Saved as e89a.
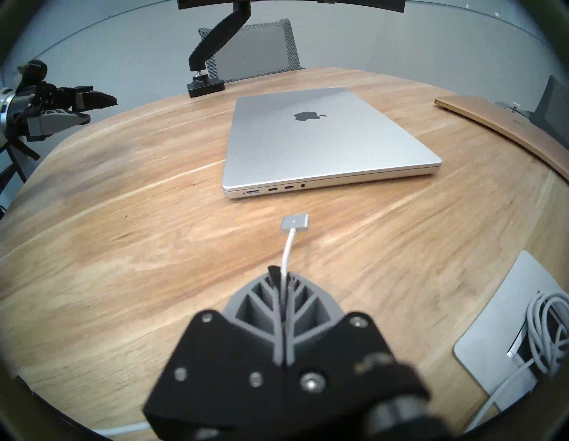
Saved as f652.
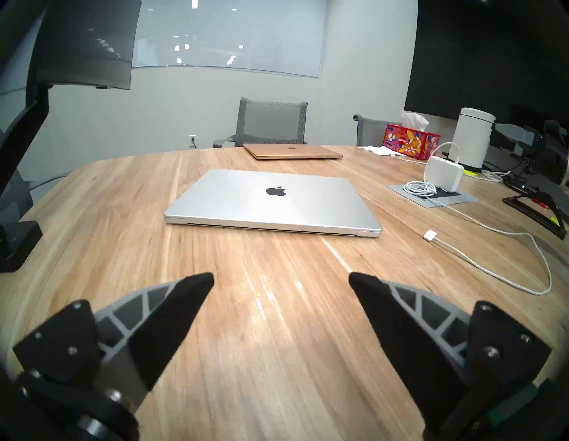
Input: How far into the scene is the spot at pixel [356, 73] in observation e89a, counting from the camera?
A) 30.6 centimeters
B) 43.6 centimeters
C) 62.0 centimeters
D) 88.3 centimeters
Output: C)
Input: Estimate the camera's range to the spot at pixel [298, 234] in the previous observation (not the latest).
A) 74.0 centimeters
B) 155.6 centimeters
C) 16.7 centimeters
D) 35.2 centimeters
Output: C)
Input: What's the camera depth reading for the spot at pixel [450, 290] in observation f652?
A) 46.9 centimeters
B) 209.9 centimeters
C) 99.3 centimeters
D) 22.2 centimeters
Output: D)
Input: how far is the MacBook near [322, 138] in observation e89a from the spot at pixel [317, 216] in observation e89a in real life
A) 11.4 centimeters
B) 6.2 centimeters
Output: A)
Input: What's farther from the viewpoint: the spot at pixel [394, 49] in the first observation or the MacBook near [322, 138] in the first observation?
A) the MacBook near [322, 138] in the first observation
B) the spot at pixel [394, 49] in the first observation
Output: B)
